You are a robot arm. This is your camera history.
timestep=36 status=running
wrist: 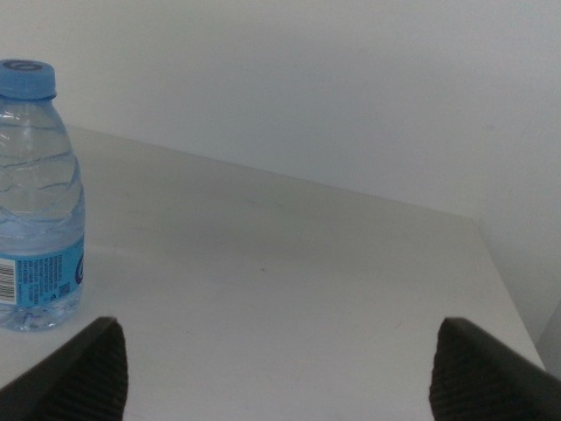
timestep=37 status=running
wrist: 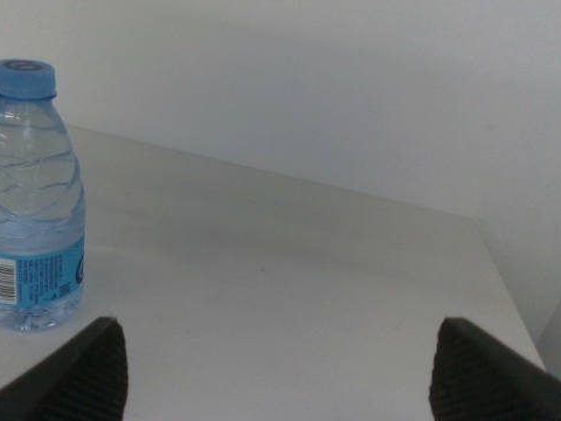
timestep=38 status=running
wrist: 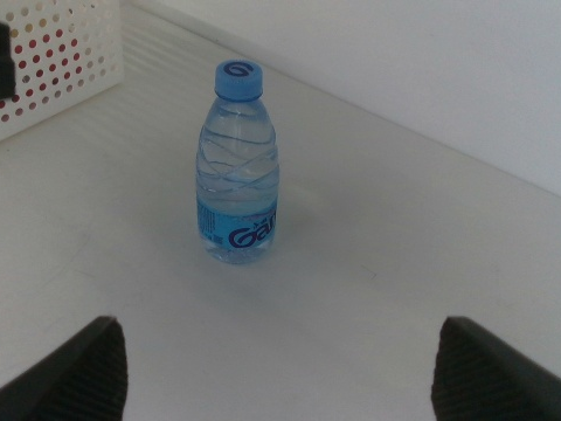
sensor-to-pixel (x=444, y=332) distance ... 11.4 centimeters
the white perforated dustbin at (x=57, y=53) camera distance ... 52.8 centimeters
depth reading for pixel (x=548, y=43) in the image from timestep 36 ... 57.0 centimeters
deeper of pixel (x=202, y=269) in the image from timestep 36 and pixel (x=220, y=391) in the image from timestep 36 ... pixel (x=202, y=269) in the image from timestep 36
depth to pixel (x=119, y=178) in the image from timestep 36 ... 54.8 centimeters
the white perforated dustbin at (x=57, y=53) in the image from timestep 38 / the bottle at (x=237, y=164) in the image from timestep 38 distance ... 28.3 centimeters
